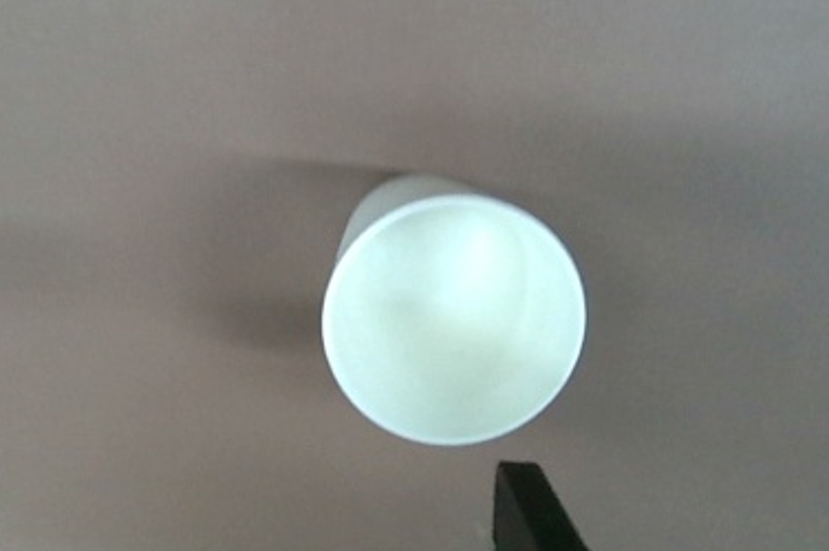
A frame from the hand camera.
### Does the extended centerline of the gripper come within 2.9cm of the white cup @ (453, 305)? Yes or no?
No

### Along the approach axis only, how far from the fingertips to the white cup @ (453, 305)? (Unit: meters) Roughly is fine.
Looks like 0.15m.

